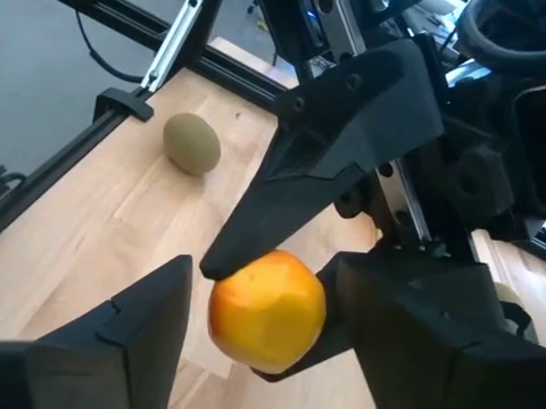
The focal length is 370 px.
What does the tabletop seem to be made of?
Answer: Light-coloured wood
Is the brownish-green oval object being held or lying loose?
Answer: Lying loose on the table
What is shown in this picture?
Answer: Black robot grippers are at work over a light tabletop, with a round orange-yellow fruit between two fingers and a brownish-green oval fruit lying nearby.
